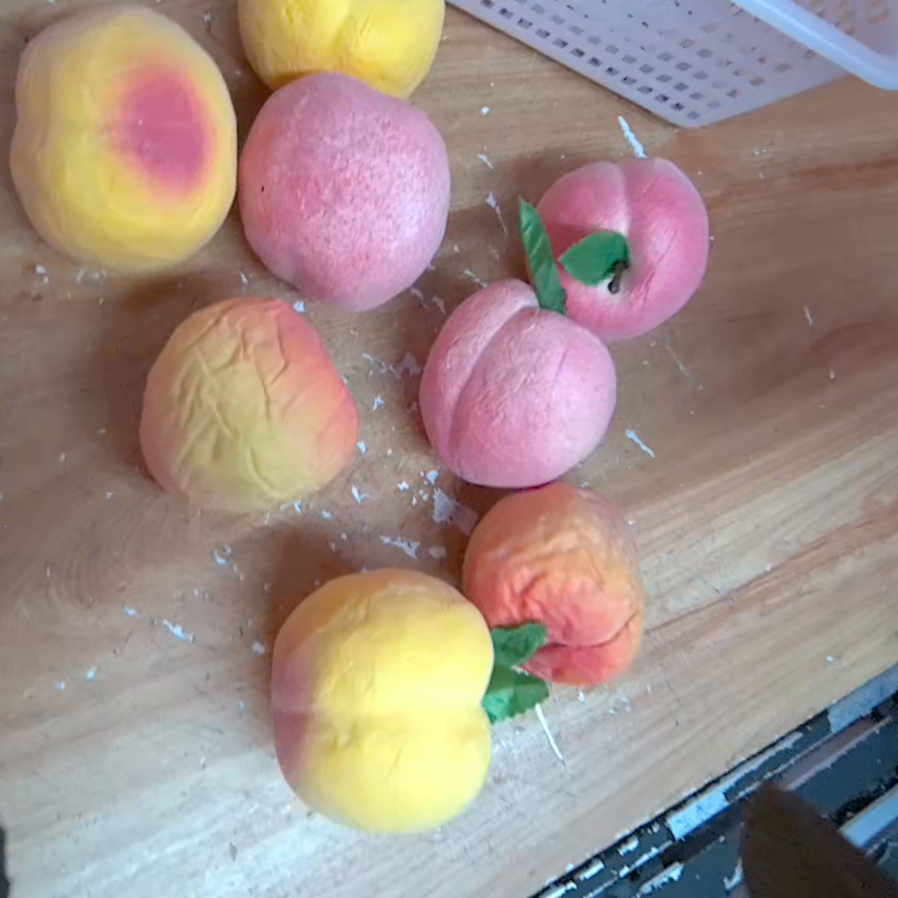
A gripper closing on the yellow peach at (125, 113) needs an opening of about seven centimetres.
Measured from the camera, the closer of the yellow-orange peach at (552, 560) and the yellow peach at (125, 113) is the yellow peach.
